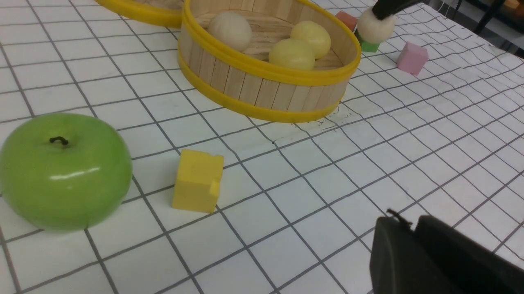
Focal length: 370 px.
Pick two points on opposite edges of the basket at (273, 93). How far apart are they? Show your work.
Real span ≈ 20.7 cm
Edges: (179, 61), (359, 61)
Span in pixels = 359 - 179 = 180 px
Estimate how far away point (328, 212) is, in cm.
32.6
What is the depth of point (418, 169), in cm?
41.2
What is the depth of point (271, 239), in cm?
28.9
